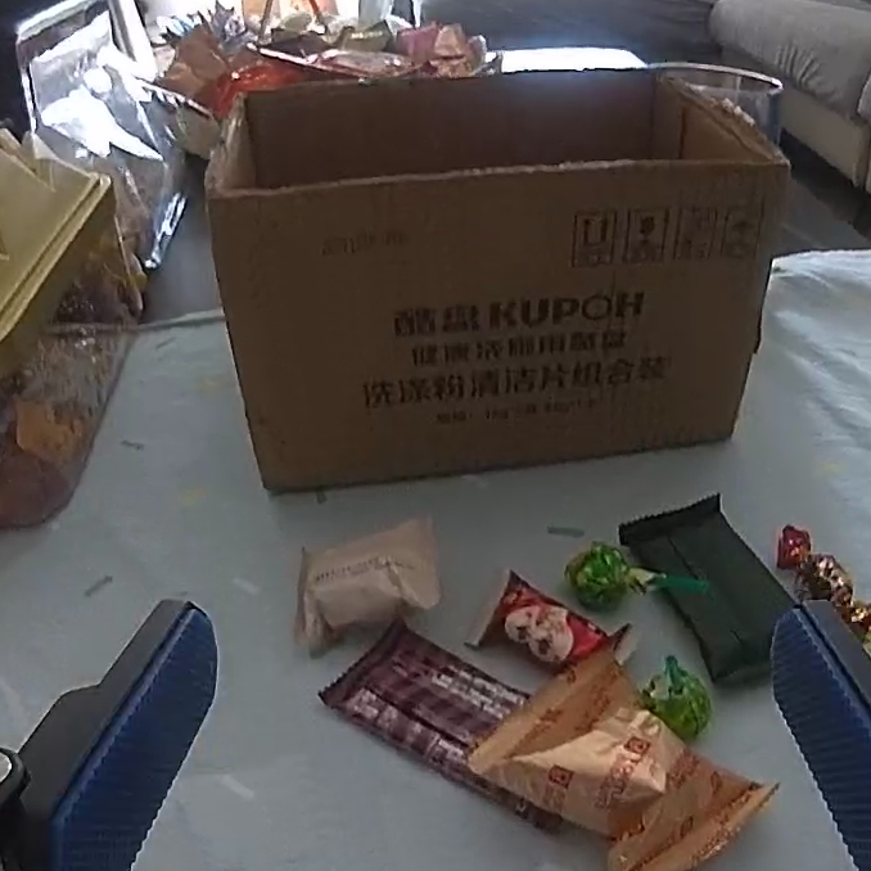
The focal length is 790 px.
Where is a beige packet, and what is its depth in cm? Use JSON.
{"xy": [366, 574], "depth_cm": 27.8}
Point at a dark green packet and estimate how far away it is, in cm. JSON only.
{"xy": [700, 582], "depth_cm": 30.0}
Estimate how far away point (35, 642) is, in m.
0.279
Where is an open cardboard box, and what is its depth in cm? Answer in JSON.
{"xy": [504, 292], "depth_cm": 30.6}
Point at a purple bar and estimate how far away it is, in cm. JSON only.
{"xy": [425, 699], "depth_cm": 26.1}
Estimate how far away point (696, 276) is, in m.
0.316
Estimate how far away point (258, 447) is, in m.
0.335
